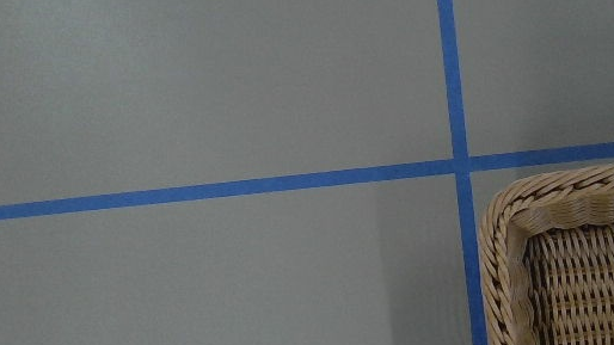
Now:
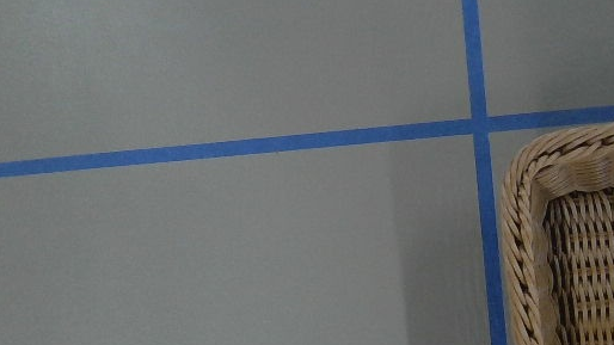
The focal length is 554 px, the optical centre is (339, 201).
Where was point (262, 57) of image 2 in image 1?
[253, 102]
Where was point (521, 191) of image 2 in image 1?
[497, 234]
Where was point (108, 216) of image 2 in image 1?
[106, 255]
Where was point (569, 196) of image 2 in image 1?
[547, 233]
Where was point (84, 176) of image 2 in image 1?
[83, 217]
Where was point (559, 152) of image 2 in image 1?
[533, 196]
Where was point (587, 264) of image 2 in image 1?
[565, 298]
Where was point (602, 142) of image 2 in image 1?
[574, 187]
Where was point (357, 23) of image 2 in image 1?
[343, 68]
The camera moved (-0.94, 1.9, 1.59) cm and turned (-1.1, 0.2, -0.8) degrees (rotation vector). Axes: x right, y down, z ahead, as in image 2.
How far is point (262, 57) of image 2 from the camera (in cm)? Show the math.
Match in image 1: (253, 102)
Lens distortion: small
Without the rotation = (253, 102) rotated by (1.1, -0.2, 0.8) degrees = (252, 90)
Parallax in y = 90 - 57 = 33 px
Pixels from centre = 90 - 201 = -111 px
Depth = (focal length × move down - pixels from centre × move ahead) / parallax = (554 × 1.9 - (-111) × 1.59) / 33 = (1052.6 - (-176.49)) / 33 = 1229.09 / 33 = 37.2 cm
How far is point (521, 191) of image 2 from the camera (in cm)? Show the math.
Match in image 1: (497, 234)
Lens distortion: small
Without the rotation = (497, 234) rotated by (1.1, -0.2, 0.8) degrees = (494, 225)
Parallax in y = 225 - 191 = 34 px
Pixels from centre = 225 - 201 = 24 px
Depth = (focal length × move down - pixels from centre × move ahead) / parallax = (554 × 1.9 - 24 × 1.59) / 34 = (1052.6 - 38.16) / 34 = 1014.44 / 34 = 29.8 cm
